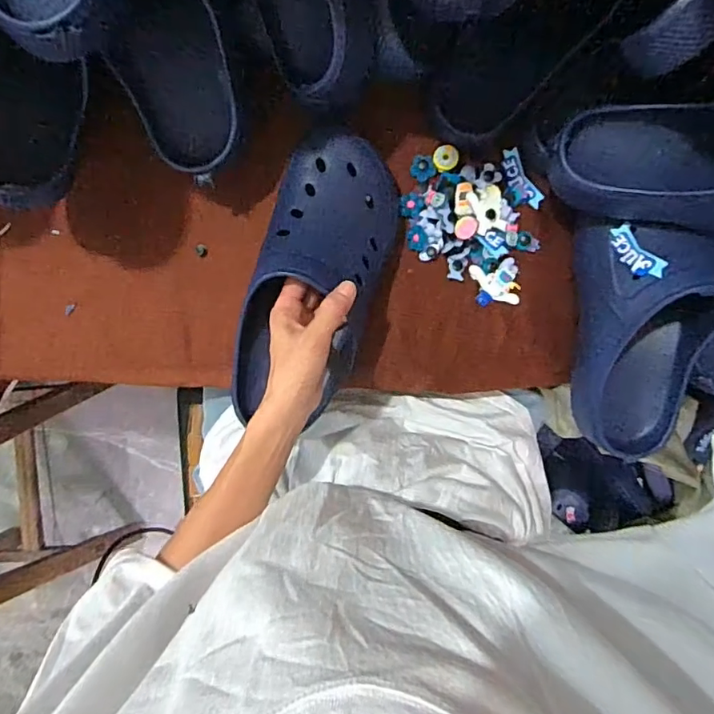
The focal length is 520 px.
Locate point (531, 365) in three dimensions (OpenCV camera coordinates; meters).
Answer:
(0.181, 0.009, 0.536)

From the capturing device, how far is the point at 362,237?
18.44 inches

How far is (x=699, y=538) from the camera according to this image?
296 mm

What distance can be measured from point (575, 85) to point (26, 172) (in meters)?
0.481

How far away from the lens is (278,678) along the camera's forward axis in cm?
22.8

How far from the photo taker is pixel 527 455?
63.6cm

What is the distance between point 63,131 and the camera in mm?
425

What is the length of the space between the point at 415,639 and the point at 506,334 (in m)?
0.346

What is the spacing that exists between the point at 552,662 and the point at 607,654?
0.086 ft

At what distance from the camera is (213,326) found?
0.538 metres

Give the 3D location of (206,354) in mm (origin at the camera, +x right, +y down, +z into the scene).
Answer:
(-157, -3, 540)

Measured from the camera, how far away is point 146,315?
21.15 inches

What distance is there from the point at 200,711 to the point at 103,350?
41.2 cm

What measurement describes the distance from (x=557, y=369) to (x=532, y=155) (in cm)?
21.6

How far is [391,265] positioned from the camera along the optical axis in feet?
1.712

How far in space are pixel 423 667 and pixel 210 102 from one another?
0.429 metres

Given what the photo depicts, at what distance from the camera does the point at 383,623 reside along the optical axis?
0.264 meters

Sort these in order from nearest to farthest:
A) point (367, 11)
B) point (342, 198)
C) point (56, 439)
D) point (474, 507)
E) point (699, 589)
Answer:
point (699, 589)
point (367, 11)
point (342, 198)
point (474, 507)
point (56, 439)

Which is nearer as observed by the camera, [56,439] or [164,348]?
[164,348]

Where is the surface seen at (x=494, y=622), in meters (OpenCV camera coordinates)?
(0.074, 0.143, 0.280)

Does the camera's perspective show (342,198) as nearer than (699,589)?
No

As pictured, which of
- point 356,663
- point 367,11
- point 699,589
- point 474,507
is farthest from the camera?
point 474,507

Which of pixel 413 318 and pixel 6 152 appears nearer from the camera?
pixel 6 152
